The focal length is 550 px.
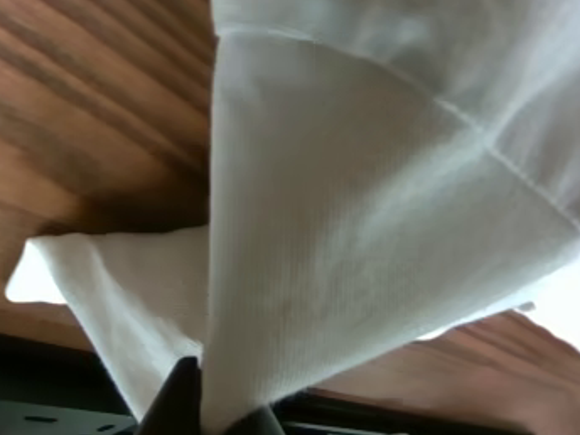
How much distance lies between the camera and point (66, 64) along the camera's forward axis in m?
0.12

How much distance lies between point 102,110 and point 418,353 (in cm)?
25.0

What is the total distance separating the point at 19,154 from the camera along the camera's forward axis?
5.25 inches

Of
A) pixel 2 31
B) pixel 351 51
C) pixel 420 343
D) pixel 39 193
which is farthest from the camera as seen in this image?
pixel 420 343

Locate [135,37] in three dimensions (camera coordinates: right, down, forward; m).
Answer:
(-0.033, -0.039, 0.113)

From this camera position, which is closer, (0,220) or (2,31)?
(2,31)

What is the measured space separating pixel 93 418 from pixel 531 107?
199 mm

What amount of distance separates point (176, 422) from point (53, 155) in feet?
0.30

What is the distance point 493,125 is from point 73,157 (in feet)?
0.37

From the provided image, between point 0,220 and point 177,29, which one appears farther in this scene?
point 0,220

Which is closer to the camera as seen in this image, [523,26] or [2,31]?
[2,31]

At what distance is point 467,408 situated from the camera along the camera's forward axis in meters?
0.46

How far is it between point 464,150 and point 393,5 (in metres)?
0.05

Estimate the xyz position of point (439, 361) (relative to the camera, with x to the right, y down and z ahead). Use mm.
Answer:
(87, 85, 342)

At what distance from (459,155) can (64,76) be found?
103mm

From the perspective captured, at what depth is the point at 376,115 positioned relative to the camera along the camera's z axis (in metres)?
0.13

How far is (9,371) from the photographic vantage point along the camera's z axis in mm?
208

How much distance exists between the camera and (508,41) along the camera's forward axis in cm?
13.8

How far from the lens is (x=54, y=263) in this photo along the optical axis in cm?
16.3

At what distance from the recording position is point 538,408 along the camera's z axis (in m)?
0.51

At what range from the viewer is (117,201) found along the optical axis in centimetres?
15.8

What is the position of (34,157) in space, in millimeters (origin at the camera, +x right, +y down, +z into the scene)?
(-67, -16, 136)

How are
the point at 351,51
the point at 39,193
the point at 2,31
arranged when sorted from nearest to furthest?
1. the point at 2,31
2. the point at 351,51
3. the point at 39,193
